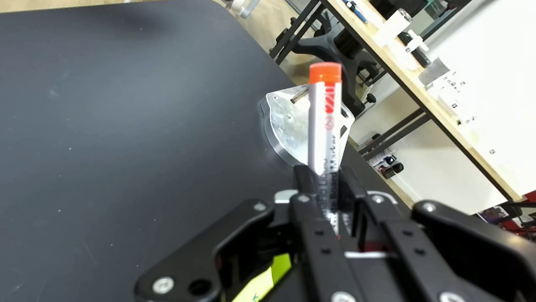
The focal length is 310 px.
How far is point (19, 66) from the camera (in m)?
0.336
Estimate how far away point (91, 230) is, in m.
0.293
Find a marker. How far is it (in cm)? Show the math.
Pixel: (324, 71)
Opposite edges: (308, 148), (339, 148)
Apparent size = 339 − 308 = 31 px
Real size ≈ 1.6 cm
Distance from the camera = focal length × real size / apparent size = 310 × 1.6 / 31 = 16.0 cm
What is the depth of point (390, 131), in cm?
190.4
